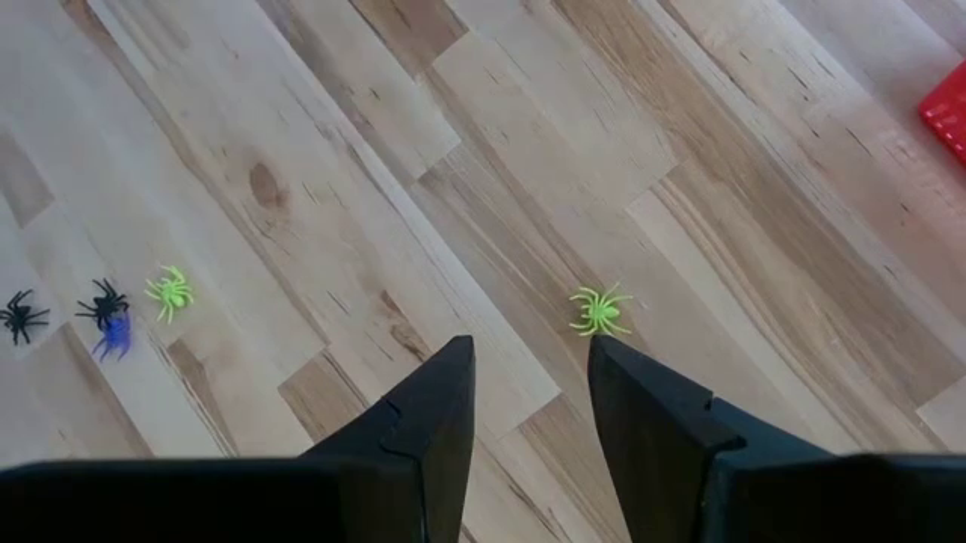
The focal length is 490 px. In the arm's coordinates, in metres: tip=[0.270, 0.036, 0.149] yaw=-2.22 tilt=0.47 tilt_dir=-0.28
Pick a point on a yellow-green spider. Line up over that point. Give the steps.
Yellow-green spider: at (602, 311)
Going straight down, the gripper lands at: (564, 328)
Offset right in the picture: about 0.021 m
Offset up in the picture: about 0.009 m
Picture right, in the arm's axes = (cos(yaw), sin(yaw)) = (cos(-2.22), sin(-2.22)) = (-0.605, -0.797)
Picture up, in the arm's axes = (-sin(yaw), cos(yaw)) = (0.797, -0.605)
Move = offset right * picture right + offset up * picture up = 0.021 * (-0.605, -0.797) + 0.009 * (0.797, -0.605) = (-0.006, -0.022) m
Goal = tip + move = (0.270, 0.036) + (-0.006, -0.022) = (0.264, 0.014) m
Length of the move = sqrt((-0.006)^2 + (-0.022)^2) = 0.023 m
Lined up to begin with (within 0.02 m)? 0.023 >= 0.02, so no
